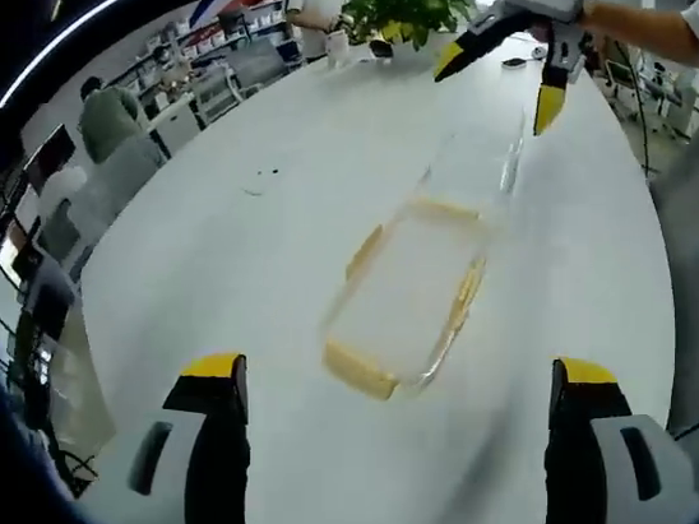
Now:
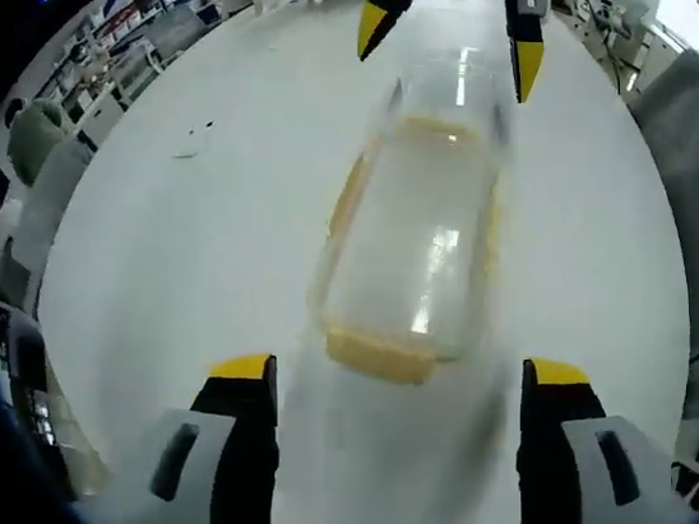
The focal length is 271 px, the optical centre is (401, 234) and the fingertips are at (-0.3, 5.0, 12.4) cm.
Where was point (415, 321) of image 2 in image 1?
[391, 351]
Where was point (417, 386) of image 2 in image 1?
[385, 401]
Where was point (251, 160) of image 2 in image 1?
[302, 206]
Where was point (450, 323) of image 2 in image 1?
[417, 356]
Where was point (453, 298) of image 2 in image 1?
[426, 340]
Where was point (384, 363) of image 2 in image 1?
[360, 376]
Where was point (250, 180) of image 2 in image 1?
[298, 223]
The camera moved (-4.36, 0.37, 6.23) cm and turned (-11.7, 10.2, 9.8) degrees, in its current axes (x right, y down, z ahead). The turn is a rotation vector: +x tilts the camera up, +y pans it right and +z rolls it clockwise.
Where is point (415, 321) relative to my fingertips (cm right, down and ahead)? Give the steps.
Same point in image 1: (391, 351)
Lens distortion: small
Without the rotation = (391, 351) rotated by (11.7, -10.2, -9.8) degrees = (359, 295)
Disparity in x = 359 - 415 = -56 px
Pixels from centre = 359 - 401 = -42 px
Depth = (focal length * move right - pixels from centre * move ahead) / disparity = (271 * (-4.36) - (-42) * 6.23) / (-56) = (-1181.56 - (-261.66)) / (-56) = -919.9 / (-56) = 16.4 cm
Right of the camera ~ 0.9 cm
Down from the camera ~ 5.5 cm
From the fingertips = (right, down, depth) - fingertips = (0.9, 5.5, 16.4) - (-0.3, 5.0, 12.4) = (1.2, 0.5, 4.0) cm
If I closed now, would that point be between the fingertips? no
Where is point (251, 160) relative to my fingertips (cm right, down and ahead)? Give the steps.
Same point in image 1: (302, 206)
Lens distortion: too large to triangulate
Depth ~ 23.8 cm
Right of the camera ~ -15.2 cm
Down from the camera ~ -7.6 cm
From the fingertips = (right, down, depth) - fingertips = (-15.2, -7.6, 23.8) - (-0.3, 5.0, 12.4) = (-14.9, -12.6, 11.4) cm
If I closed now, would that point be between the fingertips? no
